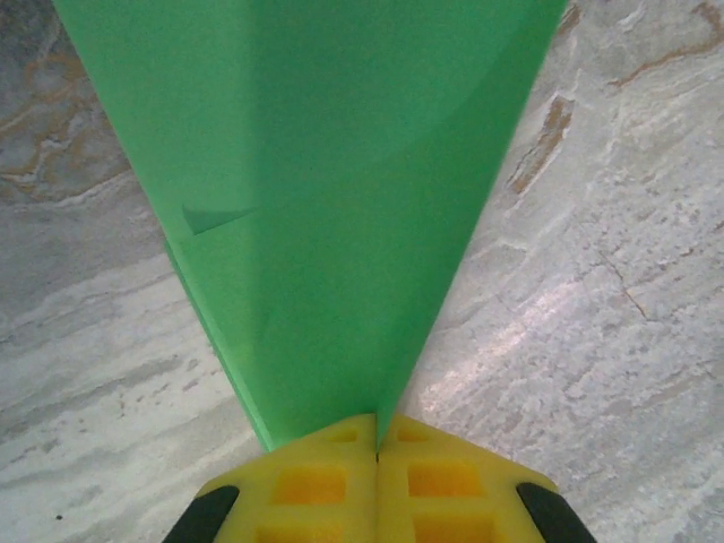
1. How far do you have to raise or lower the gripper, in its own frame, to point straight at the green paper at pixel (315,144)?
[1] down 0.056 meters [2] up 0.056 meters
[2] up 0.056 meters
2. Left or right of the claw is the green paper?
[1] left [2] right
[1] left
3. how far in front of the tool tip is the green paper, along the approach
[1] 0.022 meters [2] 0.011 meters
[1] 0.022 meters
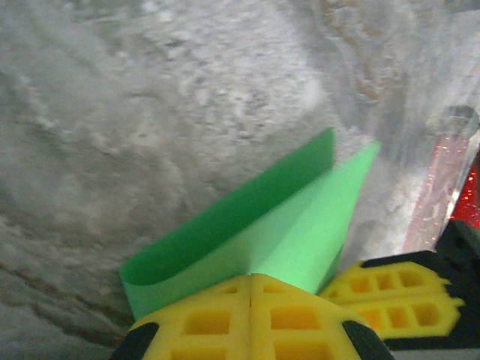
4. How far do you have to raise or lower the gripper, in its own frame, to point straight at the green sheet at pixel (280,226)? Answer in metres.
Up 0.012 meters
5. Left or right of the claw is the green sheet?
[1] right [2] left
[1] right
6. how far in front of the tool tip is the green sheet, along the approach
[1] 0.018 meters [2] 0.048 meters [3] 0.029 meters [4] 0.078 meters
[1] 0.018 meters
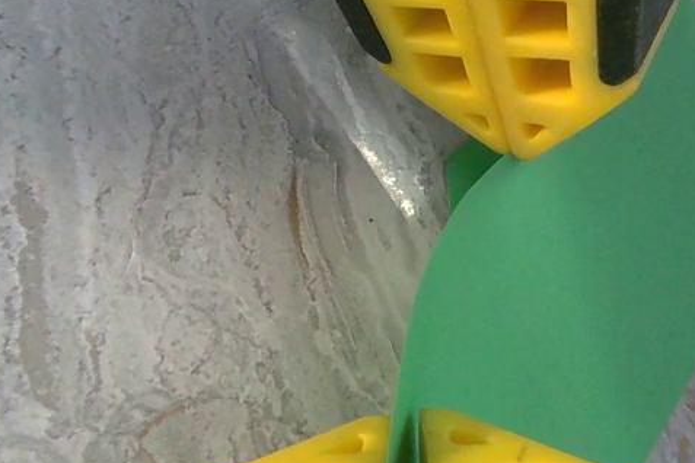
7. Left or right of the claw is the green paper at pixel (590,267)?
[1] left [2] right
[2] right
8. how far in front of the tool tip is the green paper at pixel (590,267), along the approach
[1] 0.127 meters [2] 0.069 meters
[2] 0.069 meters
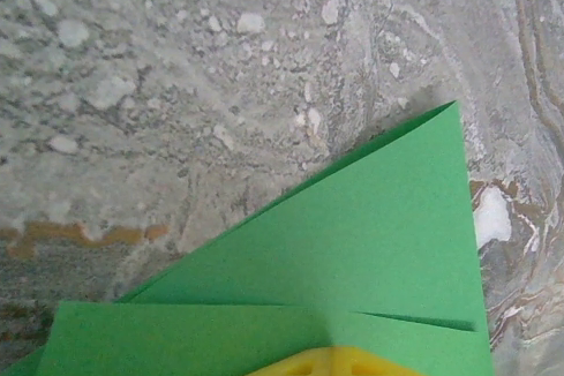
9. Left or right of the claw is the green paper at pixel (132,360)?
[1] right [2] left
[2] left
